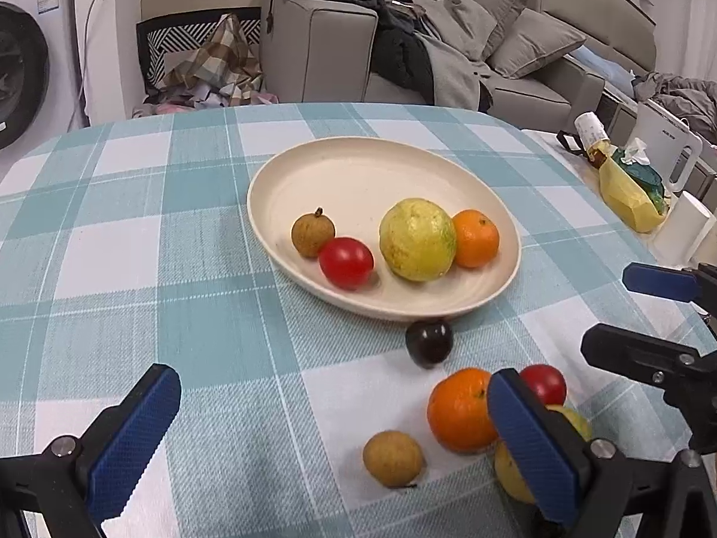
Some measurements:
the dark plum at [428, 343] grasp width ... 31 millimeters
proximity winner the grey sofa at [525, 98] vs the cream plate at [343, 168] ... the cream plate
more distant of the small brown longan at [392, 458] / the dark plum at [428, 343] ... the dark plum
